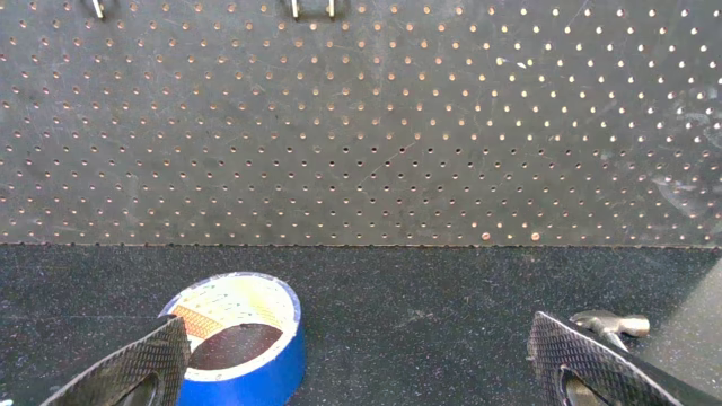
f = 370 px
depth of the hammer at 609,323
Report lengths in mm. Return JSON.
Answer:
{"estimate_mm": 276}
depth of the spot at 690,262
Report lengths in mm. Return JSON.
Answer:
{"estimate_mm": 364}
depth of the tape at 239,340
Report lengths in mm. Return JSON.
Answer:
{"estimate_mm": 282}
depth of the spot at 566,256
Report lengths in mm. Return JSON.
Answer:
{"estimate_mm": 369}
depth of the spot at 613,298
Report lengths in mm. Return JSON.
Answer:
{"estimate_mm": 321}
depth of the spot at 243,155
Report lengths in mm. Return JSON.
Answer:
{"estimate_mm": 340}
